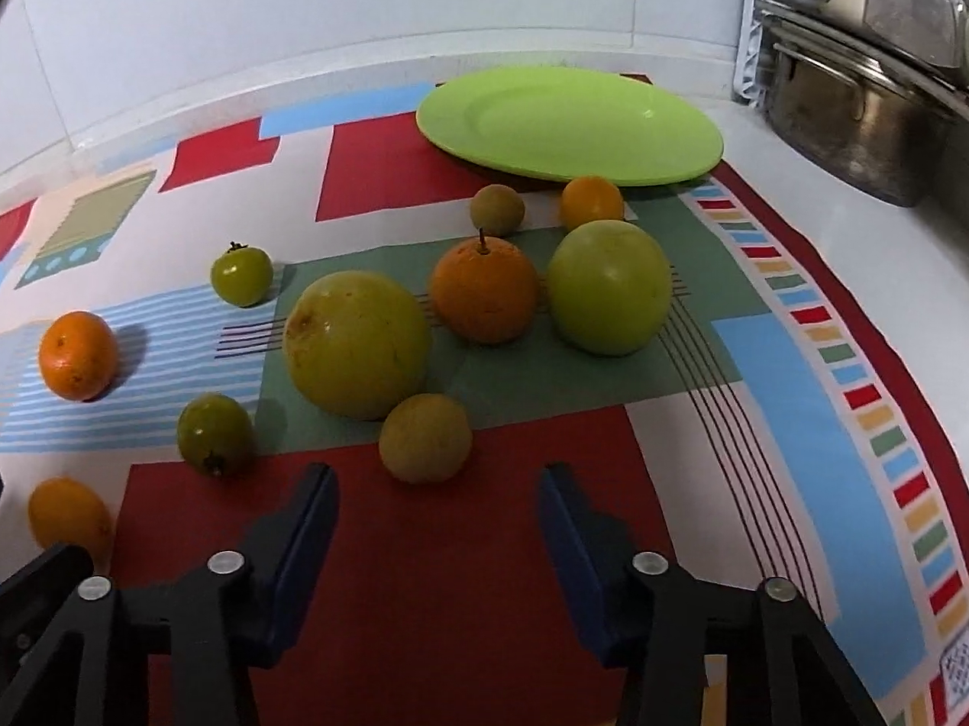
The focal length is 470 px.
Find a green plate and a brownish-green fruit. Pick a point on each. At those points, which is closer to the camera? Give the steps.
Green plate: at (559, 124), depth ≈ 31.5 cm
Brownish-green fruit: at (427, 434), depth ≈ 13.1 cm
Compare the depths: 13.1 < 31.5
Closer to the camera: brownish-green fruit
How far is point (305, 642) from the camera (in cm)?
11.1
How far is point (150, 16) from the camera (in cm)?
29.3
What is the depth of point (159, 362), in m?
0.193
